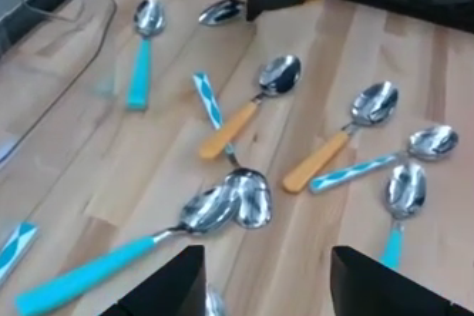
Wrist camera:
### which way to nudge the arm for the silver spoon located at (436, 140), left or right
right

### Should the jaws be shifted right to match up with the teal handle located at (56, 293)? (yes/no)
no

### Does reaching the orange handle located at (312, 165) mean moving the hand left or right?
right

### How far away does the silver spoon located at (436, 140) sit from the point where this was shot? [millimeters]
roughly 473 mm

